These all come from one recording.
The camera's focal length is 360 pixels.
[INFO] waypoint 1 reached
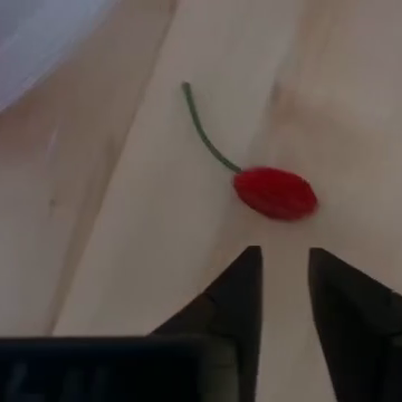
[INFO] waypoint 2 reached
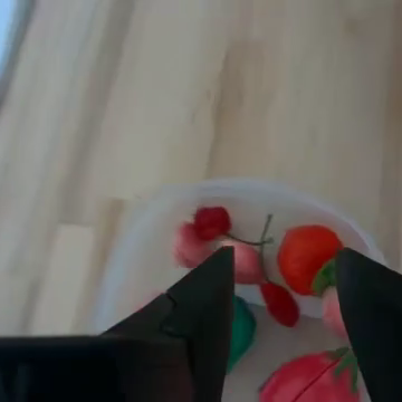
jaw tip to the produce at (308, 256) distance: 0.090m
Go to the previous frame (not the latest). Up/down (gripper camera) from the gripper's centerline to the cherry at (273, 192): Up
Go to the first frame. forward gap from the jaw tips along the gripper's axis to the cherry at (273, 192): 0.038m
